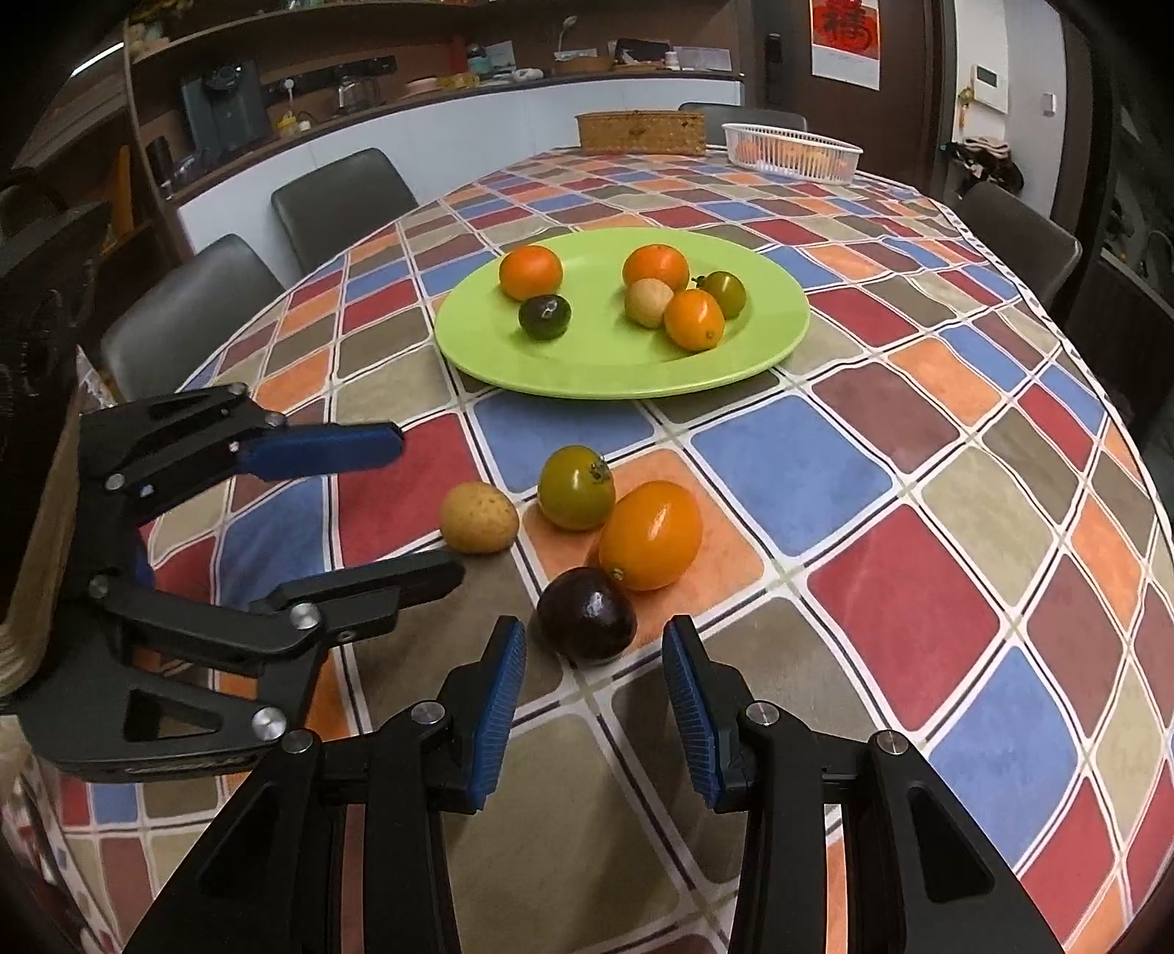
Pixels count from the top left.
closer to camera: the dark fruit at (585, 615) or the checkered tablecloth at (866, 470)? the dark fruit
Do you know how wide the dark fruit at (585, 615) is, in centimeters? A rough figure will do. 3 cm
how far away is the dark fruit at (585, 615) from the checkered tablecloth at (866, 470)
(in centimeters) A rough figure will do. 14 cm
